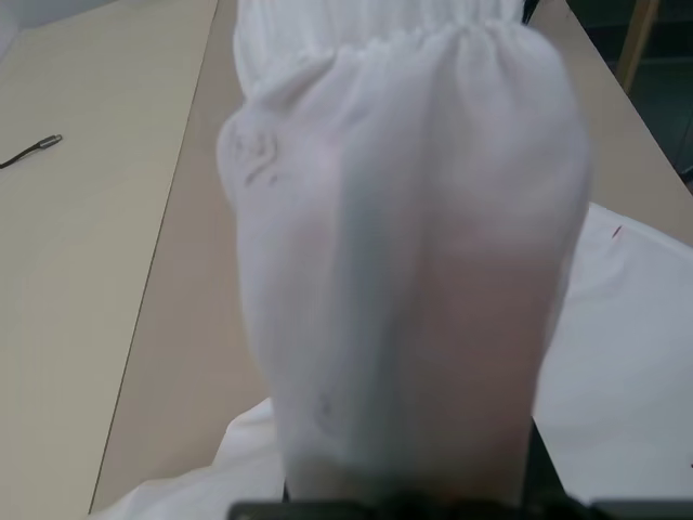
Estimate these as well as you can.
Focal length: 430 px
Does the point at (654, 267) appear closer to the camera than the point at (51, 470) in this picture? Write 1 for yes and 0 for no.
1
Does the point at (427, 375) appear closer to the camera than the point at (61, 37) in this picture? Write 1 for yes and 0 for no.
1
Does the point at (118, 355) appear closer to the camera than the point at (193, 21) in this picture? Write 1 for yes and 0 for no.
1
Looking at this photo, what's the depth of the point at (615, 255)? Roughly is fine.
About 25 cm
